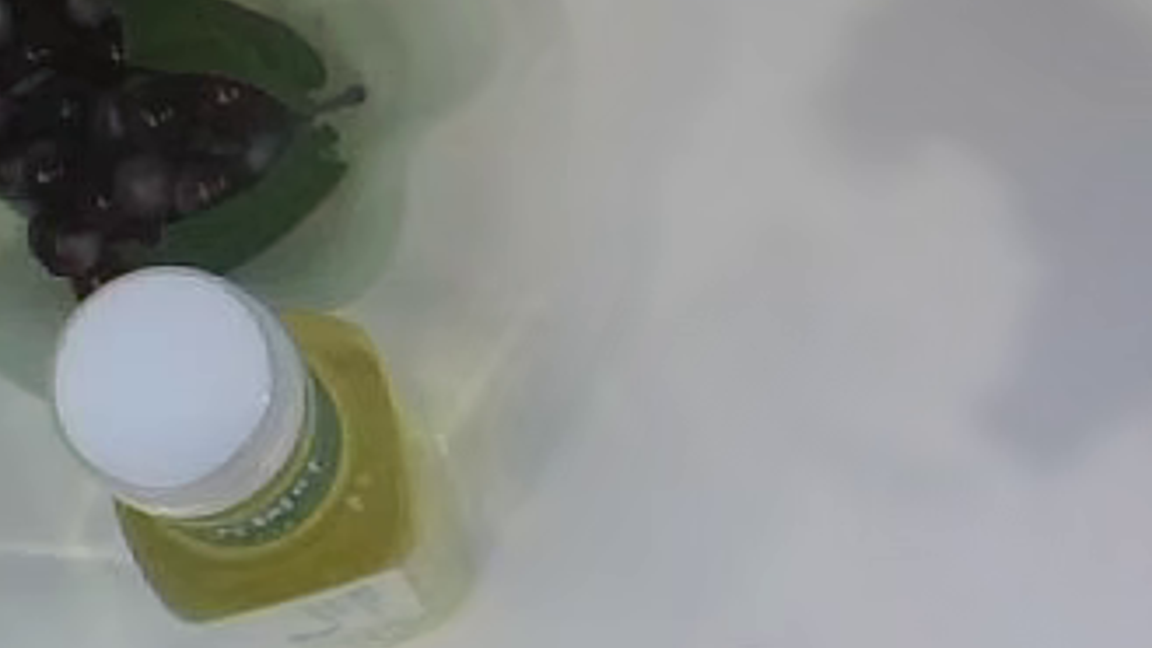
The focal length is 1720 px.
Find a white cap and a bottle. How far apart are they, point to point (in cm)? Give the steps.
White cap: pixel (180, 383), depth ≈ 28.4 cm
Bottle: pixel (274, 485), depth ≈ 30.2 cm
Gap across the image ≈ 2.3 cm
Depth gap = 30.2 − 28.4 = 1.8 cm
Total distance = √(gap across the image² + depth gap²) = √(2.3² + 1.8²) = 2.9 cm
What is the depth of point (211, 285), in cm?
28.7
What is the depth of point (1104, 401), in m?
0.470
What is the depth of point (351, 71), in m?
0.496
